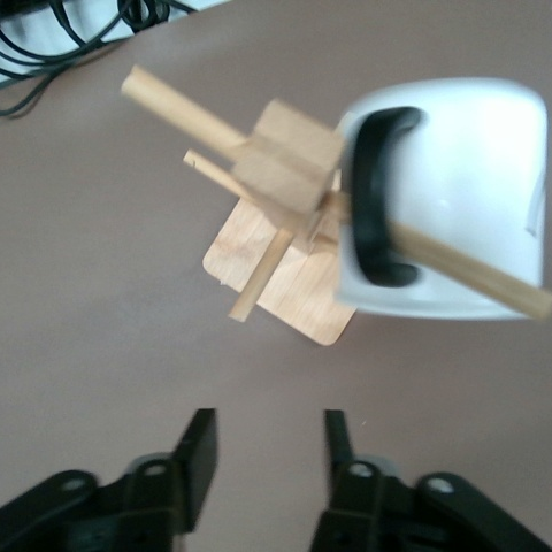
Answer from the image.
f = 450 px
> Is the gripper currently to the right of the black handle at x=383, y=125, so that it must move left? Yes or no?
no
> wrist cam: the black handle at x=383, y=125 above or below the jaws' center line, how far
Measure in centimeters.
up by 11.4
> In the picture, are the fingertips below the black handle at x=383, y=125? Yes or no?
yes
